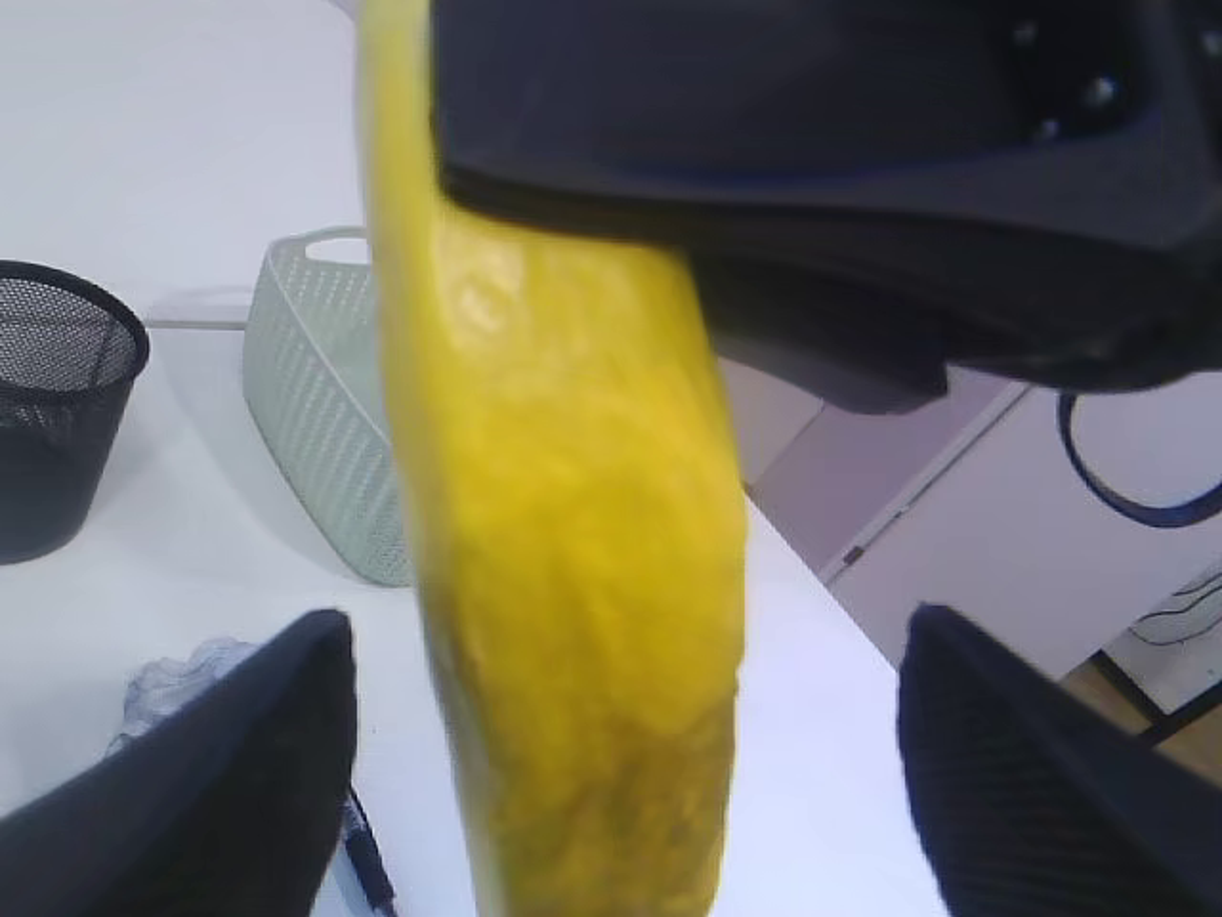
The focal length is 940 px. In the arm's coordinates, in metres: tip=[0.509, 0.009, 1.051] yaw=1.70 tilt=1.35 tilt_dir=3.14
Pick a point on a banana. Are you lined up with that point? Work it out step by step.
Banana: at (575, 575)
Where the gripper would land, going straight down: (629, 675)
Error right in the image ~ -0.022 m
Error up in the image ~ -0.014 m (as if seen from straight overhead; perspective puts the point's pixel above the landing spot)
Image right, in the arm's axes = (cos(yaw), sin(yaw)) = (cos(1.70), sin(1.70)) = (-0.129, 0.992)
Image up, in the arm's axes = (-sin(yaw), cos(yaw)) = (-0.992, -0.129)
Move = error right * image right + error up * image up = -0.022 * (-0.129, 0.992) + (-0.014) * (-0.992, -0.129) = (0.017, -0.020) m
New position = tip + move = (0.509, 0.009) + (0.017, -0.020) = (0.526, -0.011) m
Length of the move = sqrt(0.017**2 + (-0.020)**2) = 0.026 m
Lined up (within 0.02 m)? 0.026 >= 0.02, so no
